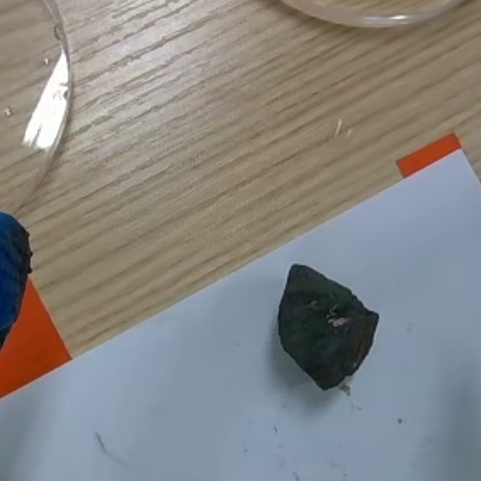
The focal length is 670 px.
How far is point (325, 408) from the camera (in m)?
0.16
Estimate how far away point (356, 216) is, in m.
0.17
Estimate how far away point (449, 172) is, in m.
0.18
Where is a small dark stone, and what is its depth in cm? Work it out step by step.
Position in the image: (323, 325)
Endpoints: (284, 294), (361, 361)
Size in the image = sqrt((361 - 284)**2 + (361 - 294)**2) = 102 px
Physical size ~ 2.4 cm
Depth = focal length * physical size / size in the image = 670 * 2.4 / 102 = 15.8 cm
